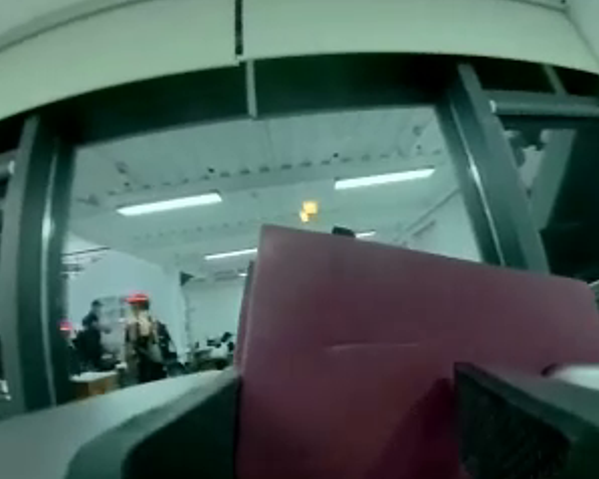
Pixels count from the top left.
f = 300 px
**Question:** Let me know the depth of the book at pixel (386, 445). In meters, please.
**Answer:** 0.083 m.

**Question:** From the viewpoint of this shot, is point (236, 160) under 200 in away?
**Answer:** Yes.

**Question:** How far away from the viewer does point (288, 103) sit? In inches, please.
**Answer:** 44.5 in.

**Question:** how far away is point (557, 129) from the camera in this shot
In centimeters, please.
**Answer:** 90.9 cm.

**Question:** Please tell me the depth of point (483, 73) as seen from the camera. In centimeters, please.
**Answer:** 93.2 cm.

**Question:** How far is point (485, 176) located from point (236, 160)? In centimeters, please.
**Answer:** 249.6 cm.

